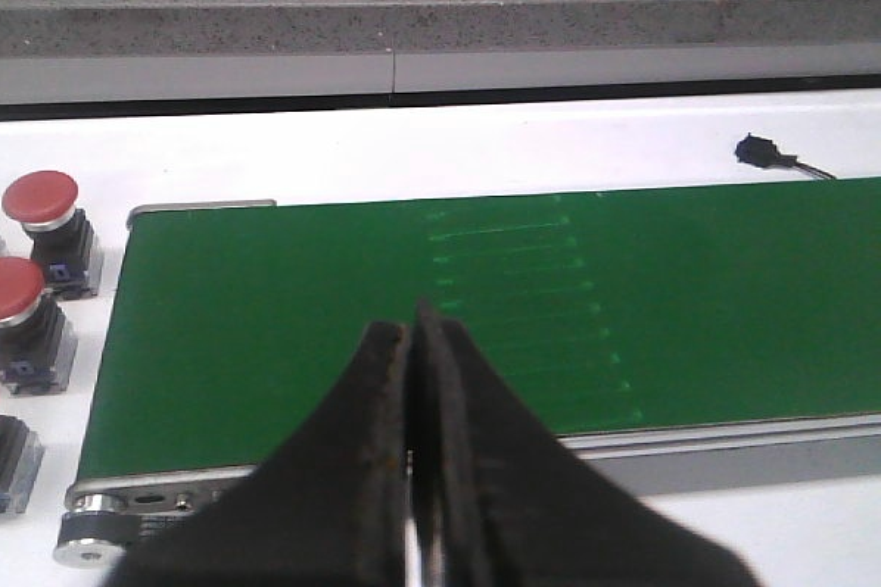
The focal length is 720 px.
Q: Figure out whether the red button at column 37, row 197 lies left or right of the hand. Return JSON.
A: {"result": "left"}
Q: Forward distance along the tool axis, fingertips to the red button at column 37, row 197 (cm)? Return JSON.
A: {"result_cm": 27.7}
